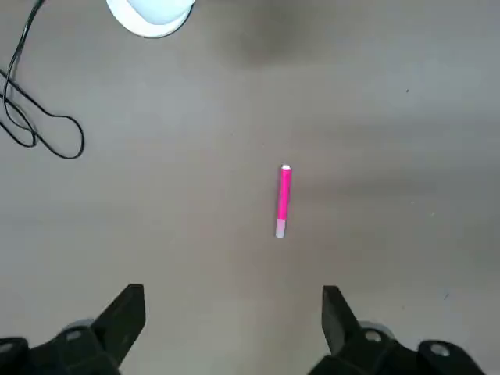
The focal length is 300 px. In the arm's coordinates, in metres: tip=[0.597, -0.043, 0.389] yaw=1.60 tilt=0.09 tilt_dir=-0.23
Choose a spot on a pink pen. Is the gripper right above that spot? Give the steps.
Pink pen: pixel (282, 216)
Where the gripper would land: (255, 173)
Gap right in the picture ≈ 0.048 m
Gap up in the picture ≈ -0.077 m
Picture right, in the arm's axes = (cos(yaw), sin(yaw)) = (cos(1.60), sin(1.60)) = (-0.029, 1.000)
Picture up, in the arm's axes = (-sin(yaw), cos(yaw)) = (-1.000, -0.029)
Move = gap right * picture right + gap up * picture up = 0.048 * (-0.029, 1.000) + (-0.077) * (-1.000, -0.029) = (0.076, 0.050) m
Target = tip + move = (0.597, -0.043) + (0.076, 0.050) = (0.673, 0.007) m
Length of the move = sqrt(0.076^2 + 0.050^2) = 0.091 m
Lined up (within 0.02 m)? 0.091 >= 0.02, so no
